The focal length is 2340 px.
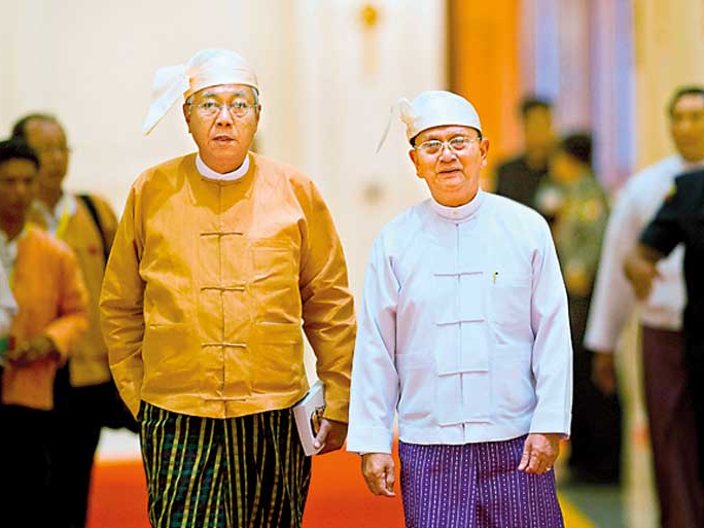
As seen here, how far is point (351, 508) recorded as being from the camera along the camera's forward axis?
770cm

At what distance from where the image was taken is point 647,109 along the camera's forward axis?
16325 mm

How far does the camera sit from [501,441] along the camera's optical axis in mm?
6817

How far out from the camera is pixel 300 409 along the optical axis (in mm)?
7217

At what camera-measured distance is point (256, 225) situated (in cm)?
723

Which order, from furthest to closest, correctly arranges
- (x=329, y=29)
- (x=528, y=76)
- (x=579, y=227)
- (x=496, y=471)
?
(x=528, y=76), (x=329, y=29), (x=579, y=227), (x=496, y=471)

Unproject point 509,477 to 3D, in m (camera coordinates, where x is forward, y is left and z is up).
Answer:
(6.81, -0.46, -0.62)

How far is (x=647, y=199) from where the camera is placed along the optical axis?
38.3 feet

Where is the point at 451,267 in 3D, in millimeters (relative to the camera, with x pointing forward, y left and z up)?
(6881, -292, -9)

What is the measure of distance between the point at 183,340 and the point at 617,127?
18838 millimetres

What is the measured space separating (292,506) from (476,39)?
79.4 feet

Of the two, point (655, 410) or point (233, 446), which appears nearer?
point (233, 446)

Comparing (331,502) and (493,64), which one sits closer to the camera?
(331,502)

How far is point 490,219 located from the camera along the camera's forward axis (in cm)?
698

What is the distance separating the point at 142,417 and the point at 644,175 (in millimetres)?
5105

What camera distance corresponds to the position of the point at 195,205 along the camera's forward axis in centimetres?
723

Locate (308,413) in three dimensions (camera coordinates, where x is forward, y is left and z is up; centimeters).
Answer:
(723, 13, -46)

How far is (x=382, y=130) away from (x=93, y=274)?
8012 mm

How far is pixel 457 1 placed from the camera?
30655 millimetres

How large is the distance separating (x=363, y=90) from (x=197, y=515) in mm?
11039

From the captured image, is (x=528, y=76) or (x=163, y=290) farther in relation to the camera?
(x=528, y=76)

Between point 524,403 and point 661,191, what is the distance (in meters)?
4.93

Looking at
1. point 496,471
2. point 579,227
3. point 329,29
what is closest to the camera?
point 496,471
